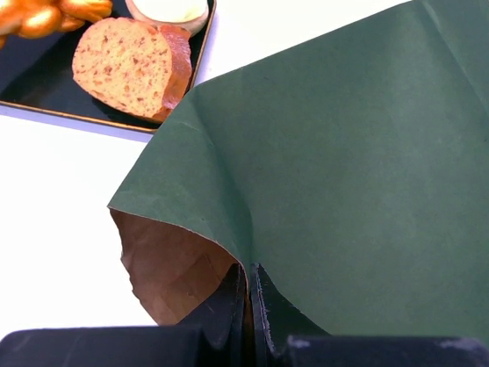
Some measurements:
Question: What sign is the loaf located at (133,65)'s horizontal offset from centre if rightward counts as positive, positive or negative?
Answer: negative

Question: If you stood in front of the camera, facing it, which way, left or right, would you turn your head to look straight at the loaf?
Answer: right

